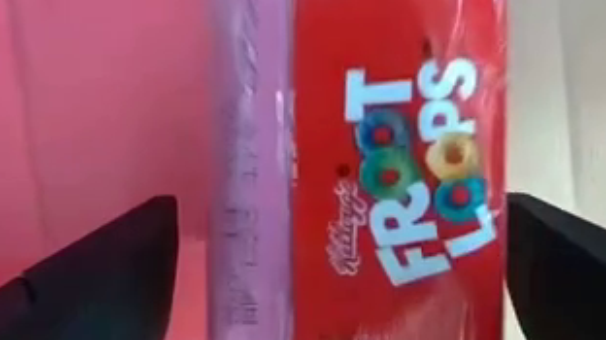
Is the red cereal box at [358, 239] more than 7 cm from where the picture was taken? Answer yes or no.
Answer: yes
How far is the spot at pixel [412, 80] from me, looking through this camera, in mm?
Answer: 80 mm
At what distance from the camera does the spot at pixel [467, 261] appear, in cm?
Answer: 8.4 cm
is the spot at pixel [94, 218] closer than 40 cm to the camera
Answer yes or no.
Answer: yes
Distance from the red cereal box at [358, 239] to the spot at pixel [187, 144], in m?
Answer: 0.133 m
